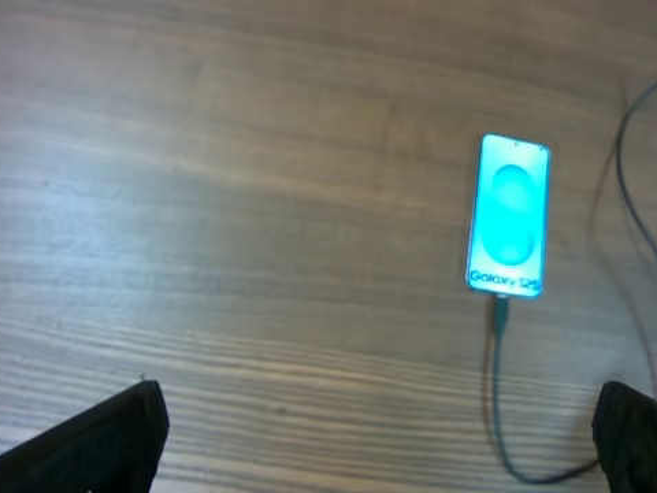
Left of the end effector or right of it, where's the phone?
right
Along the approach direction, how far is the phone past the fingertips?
approx. 11.6 inches
